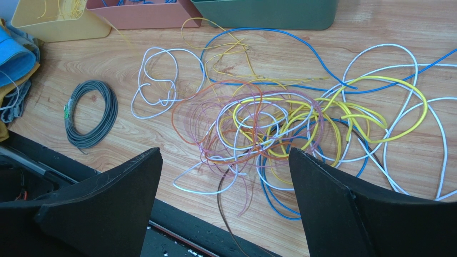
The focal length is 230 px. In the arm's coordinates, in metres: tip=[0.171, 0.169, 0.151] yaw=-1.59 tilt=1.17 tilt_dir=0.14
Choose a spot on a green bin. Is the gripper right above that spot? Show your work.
Green bin: pixel (284, 14)
Where the gripper would land: (267, 169)
Gap right in the picture ≈ 0.037 m
Gap up in the picture ≈ 0.180 m
Picture right, in the arm's axes = (cos(yaw), sin(yaw)) = (cos(-1.59), sin(-1.59)) = (-0.019, -1.000)
Picture up, in the arm's axes = (-sin(yaw), cos(yaw)) = (1.000, -0.019)
Move = gap right × picture right + gap up × picture up = 0.037 × (-0.019, -1.000) + 0.180 × (1.000, -0.019) = (0.179, -0.040) m
New position = tip + move = (0.171, 0.169) + (0.179, -0.040) = (0.350, 0.129) m
Length of the move = √(0.179² + (-0.040)²) = 0.183 m
Lined up (within 0.02 m)? 0.183 ≥ 0.02, so no
